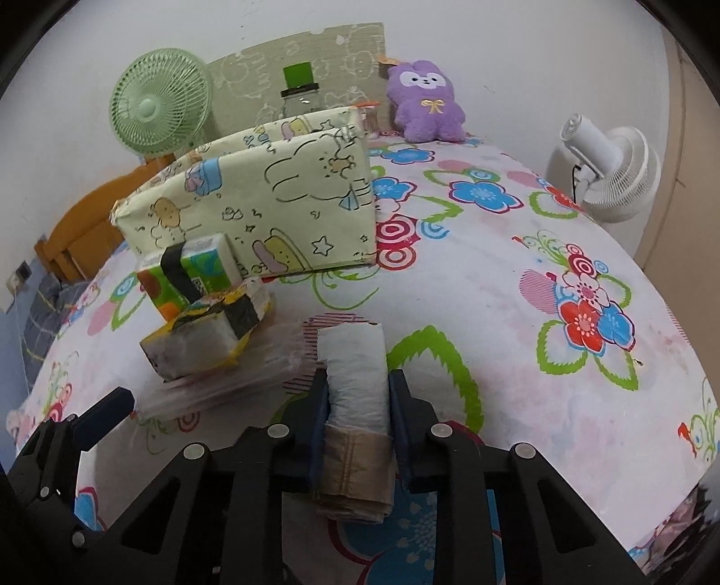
how far away is pixel (536,332) from the camera in this shot
Tell me briefly. The camera sees pixel (536,332) at a depth of 5.3 inches.
how far away is pixel (392,344) from the camera in this shot
Tell me briefly. The camera sees pixel (392,344) at a depth of 5.8 inches.
how far away is pixel (478,204) from the camera in this shot
Tell me briefly. The camera sees pixel (478,204) at a depth of 9.5 inches.
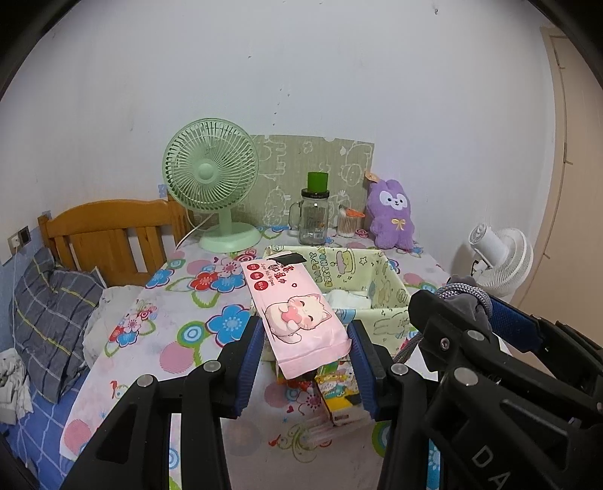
how far away is pixel (167,385) from the camera in this shot
Tell me briefly. The camera sees pixel (167,385) at a depth of 2.6 inches.
how far away is pixel (141,102) from the camera in this shot
Tell me briefly. The camera sees pixel (141,102) at a depth of 18.5 inches.
how far away is pixel (387,270) from the camera in this shot
Tell me briefly. The camera sees pixel (387,270) at a depth of 13.3 inches.
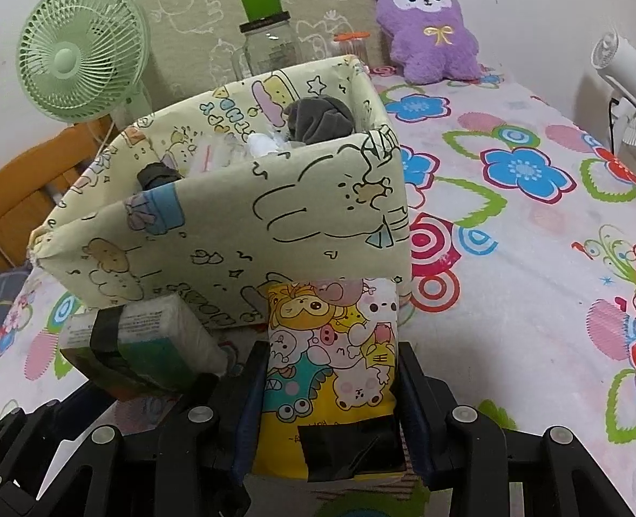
how far away is pixel (591,424) from the camera in this shot
Tell me briefly. The camera sees pixel (591,424) at a depth of 3.8 inches.
how far away is pixel (271,504) from the camera in this shot
Tell me briefly. The camera sees pixel (271,504) at a depth of 4.5 inches.
how far away is pixel (266,442) from the camera in this shot
Tell me briefly. The camera sees pixel (266,442) at a depth of 3.5 inches.
